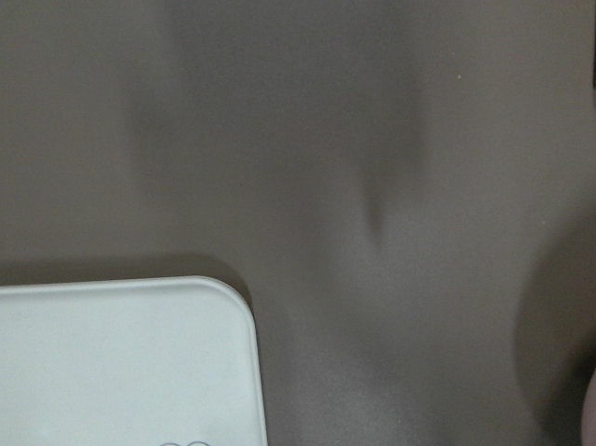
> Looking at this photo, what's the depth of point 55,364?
Its depth is about 26.2 cm.
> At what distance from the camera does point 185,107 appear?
Point 185,107 sits about 23.3 cm away.
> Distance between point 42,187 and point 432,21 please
23.0 cm or so.
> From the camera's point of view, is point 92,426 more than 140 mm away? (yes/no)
yes
